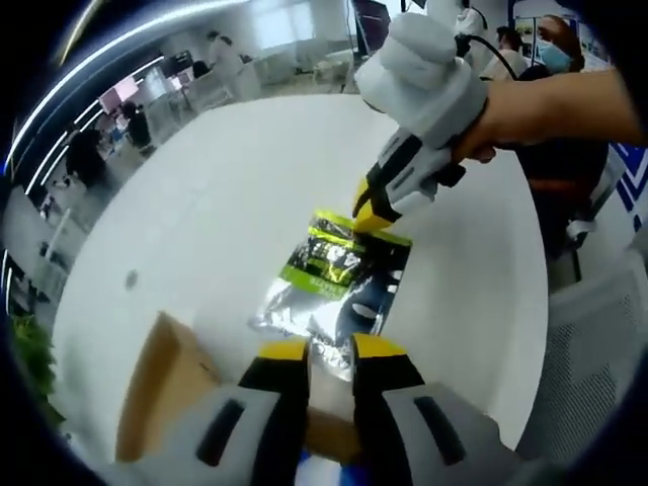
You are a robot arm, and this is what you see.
Camera-to-surface at <264, 85> range?
[A] 181.2 cm
[B] 353.2 cm
Answer: B
Give the depth of the surface at <218, 252> relative to the camera.
[A] 17.8 cm
[B] 25.9 cm
Answer: B
For this image, determine the depth of the surface at <258, 214>.
[A] 28.7 cm
[B] 41.4 cm
Answer: A
